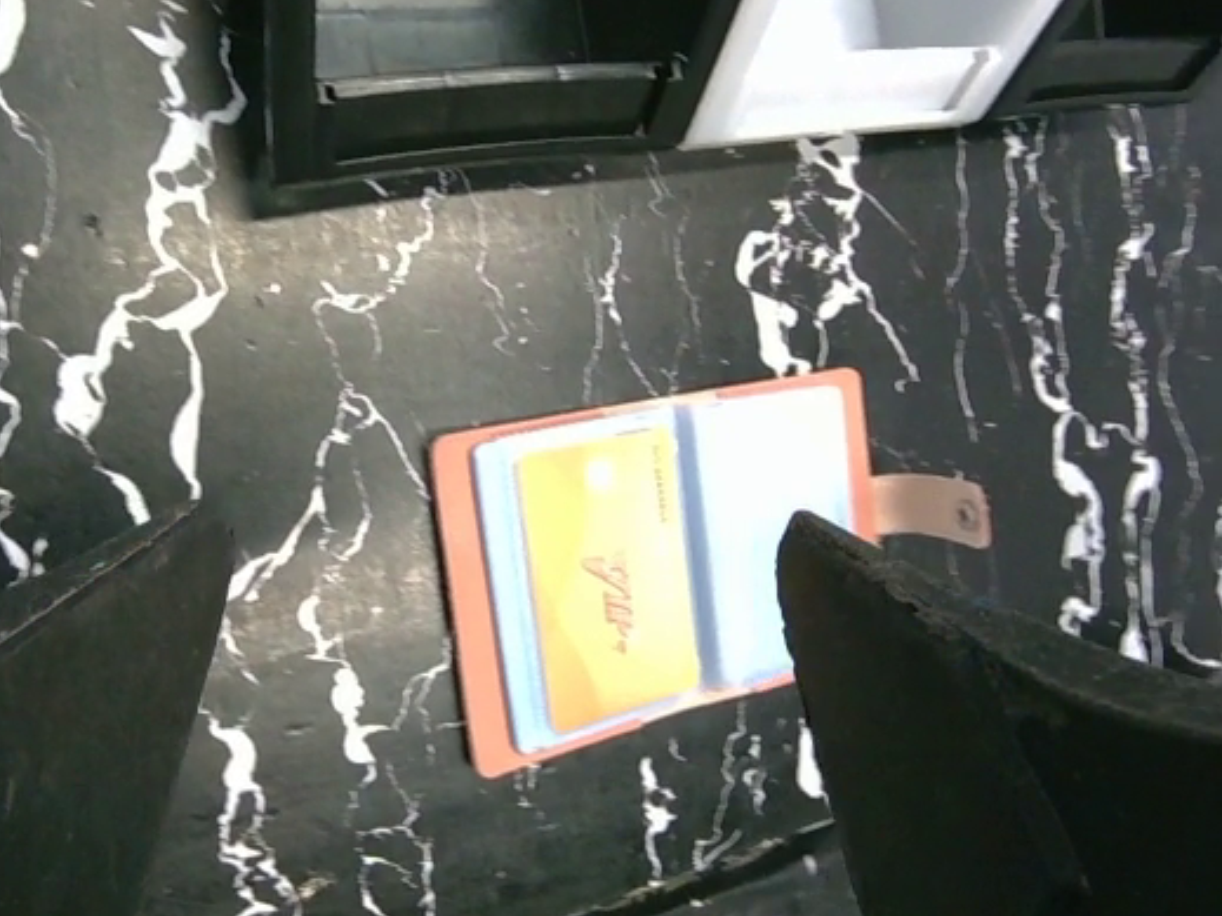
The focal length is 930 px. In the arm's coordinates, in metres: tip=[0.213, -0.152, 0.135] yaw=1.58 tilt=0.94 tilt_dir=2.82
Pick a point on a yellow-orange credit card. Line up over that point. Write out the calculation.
Yellow-orange credit card: pixel (603, 521)
Going straight down, the gripper lands at: (335, 477)
Gap right in the picture ≈ 0.081 m
Gap up in the picture ≈ -0.015 m
Picture right, in the arm's axes = (cos(yaw), sin(yaw)) = (cos(1.58), sin(1.58)) = (-0.009, 1.000)
Picture up, in the arm's axes = (-sin(yaw), cos(yaw)) = (-1.000, -0.009)
Move = gap right · picture right + gap up · picture up = 0.081 · (-0.009, 1.000) + (-0.015) · (-1.000, -0.009) = (0.014, 0.081) m
New position = tip + move = (0.213, -0.152) + (0.014, 0.081) = (0.227, -0.071) m
Length of the move = √(0.014² + 0.081²) = 0.082 m
Lined up to begin with (within 0.02 m)? 0.082 ≥ 0.02, so no
